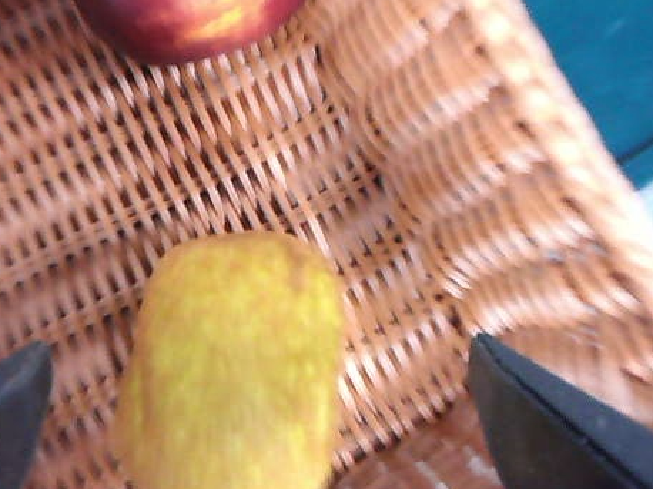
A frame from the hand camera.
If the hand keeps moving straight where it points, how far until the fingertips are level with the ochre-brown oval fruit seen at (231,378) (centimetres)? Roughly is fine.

1cm.

